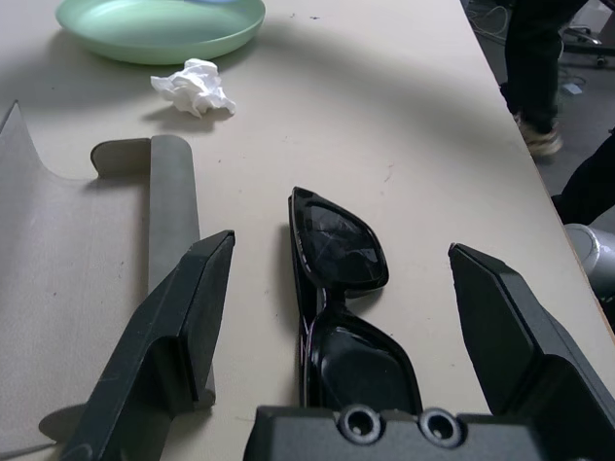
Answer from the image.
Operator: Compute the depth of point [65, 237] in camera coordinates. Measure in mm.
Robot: 204 millimetres
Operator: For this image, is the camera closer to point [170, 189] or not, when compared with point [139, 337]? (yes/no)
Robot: no
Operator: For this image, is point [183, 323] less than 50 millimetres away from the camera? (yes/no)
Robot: no
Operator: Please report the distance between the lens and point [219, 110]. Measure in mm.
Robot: 302 millimetres
